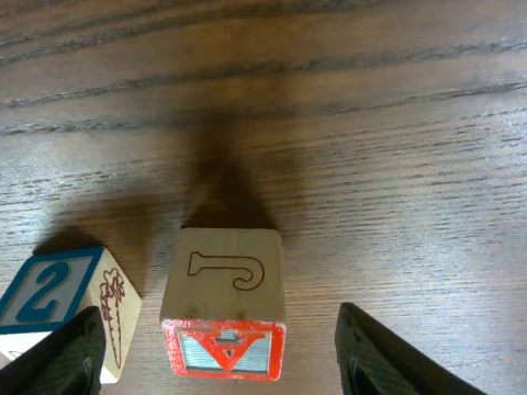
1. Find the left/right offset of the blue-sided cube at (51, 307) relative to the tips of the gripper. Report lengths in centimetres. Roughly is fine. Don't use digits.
Five centimetres to the left.
